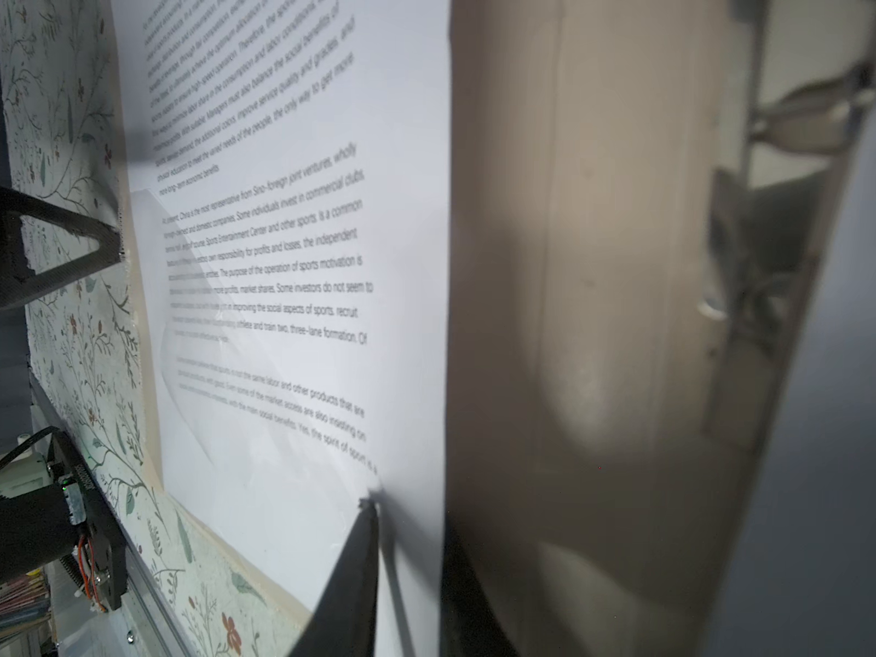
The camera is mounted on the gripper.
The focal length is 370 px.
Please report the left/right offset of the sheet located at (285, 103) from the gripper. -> Left 3 cm
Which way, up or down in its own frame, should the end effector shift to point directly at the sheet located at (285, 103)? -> Up
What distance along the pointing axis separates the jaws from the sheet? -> Approximately 6 cm
